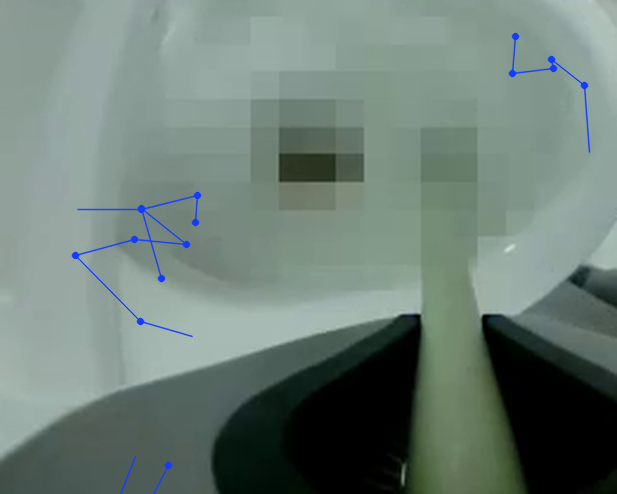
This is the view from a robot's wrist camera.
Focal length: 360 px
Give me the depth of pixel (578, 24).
190 mm
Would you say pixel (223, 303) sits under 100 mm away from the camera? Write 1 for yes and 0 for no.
0
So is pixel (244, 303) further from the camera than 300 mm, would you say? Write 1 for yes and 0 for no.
0
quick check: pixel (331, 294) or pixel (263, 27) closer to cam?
Pixel (331, 294)
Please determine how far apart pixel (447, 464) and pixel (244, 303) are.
161 mm
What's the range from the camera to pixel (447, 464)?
76 mm
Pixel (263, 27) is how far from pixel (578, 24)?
300 mm
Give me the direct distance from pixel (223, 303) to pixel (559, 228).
220 mm
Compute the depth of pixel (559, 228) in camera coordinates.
205 mm
